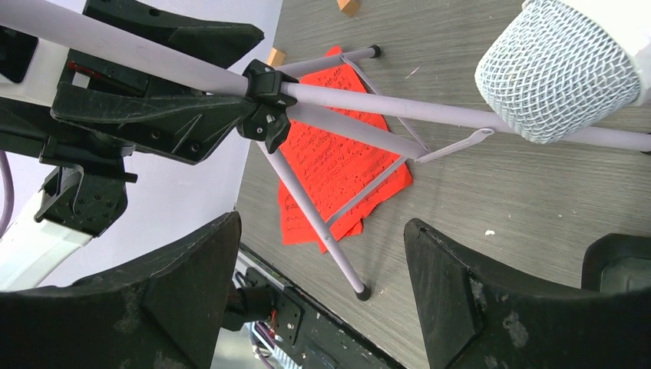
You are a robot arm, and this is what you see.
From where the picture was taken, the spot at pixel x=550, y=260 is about 312 millimetres away.
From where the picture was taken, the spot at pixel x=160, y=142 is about 241 millimetres away.
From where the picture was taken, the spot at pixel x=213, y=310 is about 118 millimetres away.
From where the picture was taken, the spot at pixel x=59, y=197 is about 311 millimetres away.
